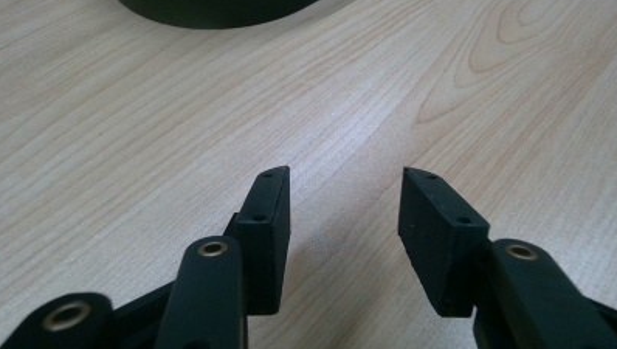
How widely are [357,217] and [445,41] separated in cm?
11.3

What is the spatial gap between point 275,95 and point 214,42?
5.0 cm

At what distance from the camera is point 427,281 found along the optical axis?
0.082 meters

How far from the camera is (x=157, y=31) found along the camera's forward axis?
17.9cm

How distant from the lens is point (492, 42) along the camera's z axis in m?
0.174

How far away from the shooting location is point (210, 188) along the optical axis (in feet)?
0.433

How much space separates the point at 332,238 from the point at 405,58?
10.2cm

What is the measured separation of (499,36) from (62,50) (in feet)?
0.746

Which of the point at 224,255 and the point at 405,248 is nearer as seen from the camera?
the point at 224,255

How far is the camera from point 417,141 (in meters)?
0.142

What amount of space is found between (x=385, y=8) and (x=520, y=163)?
0.113 m

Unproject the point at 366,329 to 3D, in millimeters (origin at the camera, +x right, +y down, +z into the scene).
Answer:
(18, 49, 106)

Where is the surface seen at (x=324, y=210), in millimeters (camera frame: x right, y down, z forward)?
(6, 13, 127)

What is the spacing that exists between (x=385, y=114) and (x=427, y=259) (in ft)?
0.275

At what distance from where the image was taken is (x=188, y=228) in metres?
0.123

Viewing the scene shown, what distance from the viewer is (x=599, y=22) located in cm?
18.2

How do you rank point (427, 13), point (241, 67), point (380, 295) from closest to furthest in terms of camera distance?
point (380, 295), point (241, 67), point (427, 13)

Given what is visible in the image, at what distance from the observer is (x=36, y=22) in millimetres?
183

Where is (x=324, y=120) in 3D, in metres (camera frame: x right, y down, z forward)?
(0.007, -0.024, 0.148)

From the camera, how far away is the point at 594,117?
0.487ft

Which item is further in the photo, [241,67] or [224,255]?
[241,67]

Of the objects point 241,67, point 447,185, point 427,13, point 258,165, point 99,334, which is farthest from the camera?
point 427,13

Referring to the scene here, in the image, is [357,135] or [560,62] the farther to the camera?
[560,62]
